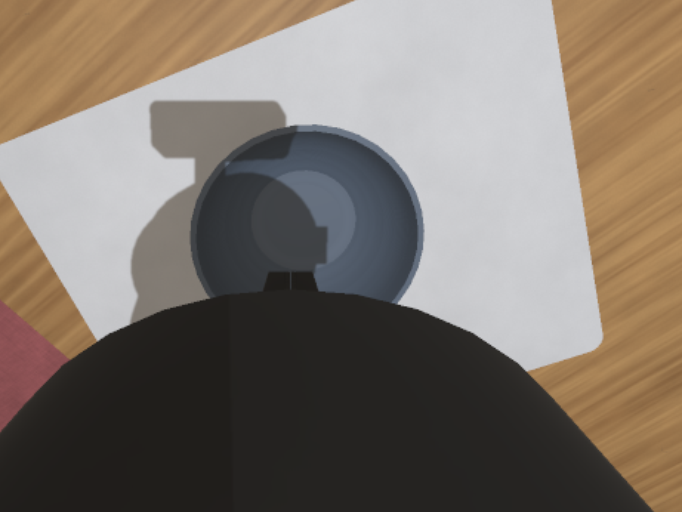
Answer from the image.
**Question:** Find the depth of the bowl located at column 308, row 216. Use mm. No need to be exact. Format: JSON
**Answer:** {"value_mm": 228}

**Question:** Tell me the distance between the camera and the surface at column 88, row 18. Use mm. No need to be exact. Format: JSON
**Answer:** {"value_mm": 174}

**Question:** Can you tell how far the surface at column 636, row 277 is from the camera (mm)? No need to be exact. Format: JSON
**Answer:** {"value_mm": 283}

**Question:** Judge whether the surface at column 301, row 157 lies more than 400 millimeters away from the camera. Format: JSON
**Answer:** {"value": false}

**Question:** What is the depth value of the surface at column 667, row 129 (mm)? No need to be exact. Format: JSON
**Answer:** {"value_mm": 247}

